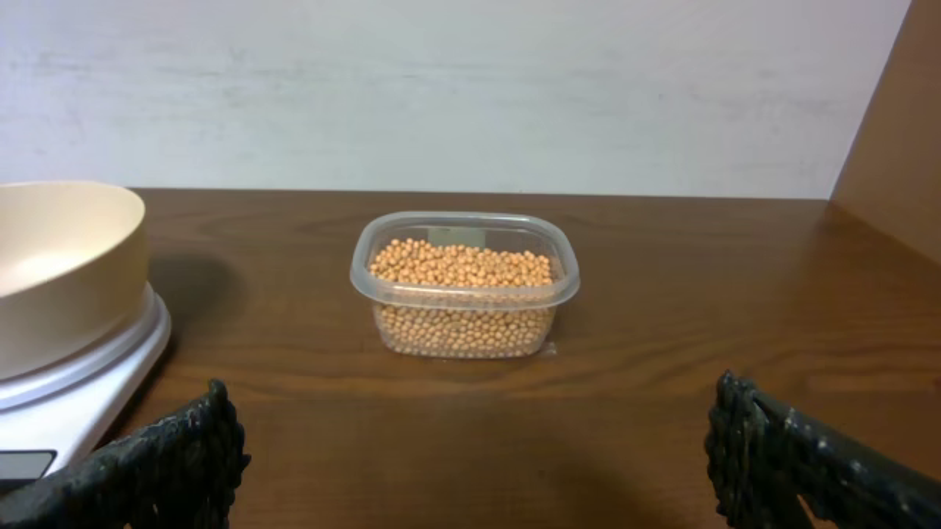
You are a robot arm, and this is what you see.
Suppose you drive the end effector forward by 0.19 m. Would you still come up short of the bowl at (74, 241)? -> Yep.
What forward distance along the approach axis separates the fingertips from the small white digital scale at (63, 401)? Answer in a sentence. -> Along where the gripper points, the separation between its tips and the small white digital scale at (63, 401) is 0.143 m.
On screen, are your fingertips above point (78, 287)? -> Nope.
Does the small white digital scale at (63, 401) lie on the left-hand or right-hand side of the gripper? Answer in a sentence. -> From the hand's current position, the small white digital scale at (63, 401) is to the left.
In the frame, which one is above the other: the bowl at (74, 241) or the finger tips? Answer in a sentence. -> The bowl at (74, 241) appears above the finger tips in the frame.
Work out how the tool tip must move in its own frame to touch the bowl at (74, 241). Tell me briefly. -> Go 0.290 m left, 0.059 m down and 0.248 m forward.
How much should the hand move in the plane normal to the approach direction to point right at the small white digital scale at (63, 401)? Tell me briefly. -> Go 0.235 m left and 0.117 m down.
